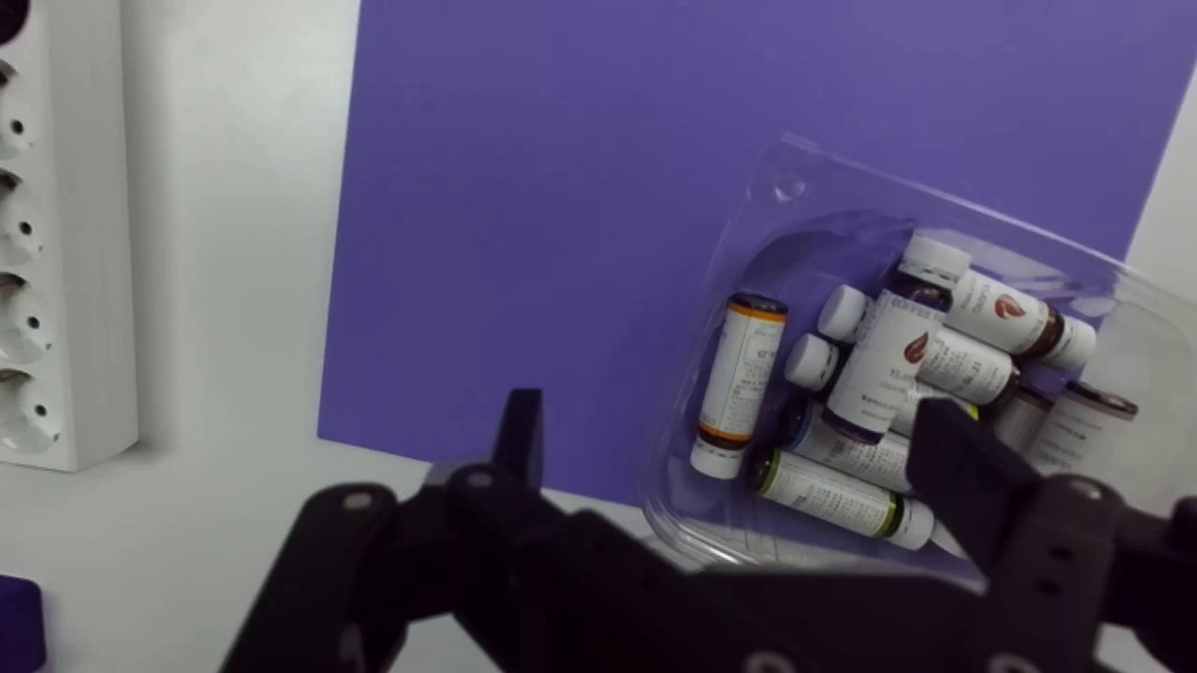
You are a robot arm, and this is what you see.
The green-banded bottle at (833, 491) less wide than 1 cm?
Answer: no
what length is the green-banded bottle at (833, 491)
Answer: ~7.8 cm
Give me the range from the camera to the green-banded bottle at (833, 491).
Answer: ~28.8 cm
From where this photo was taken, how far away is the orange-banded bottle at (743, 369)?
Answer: ~27.8 cm
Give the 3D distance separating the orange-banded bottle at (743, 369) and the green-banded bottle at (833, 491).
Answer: ~6.6 cm
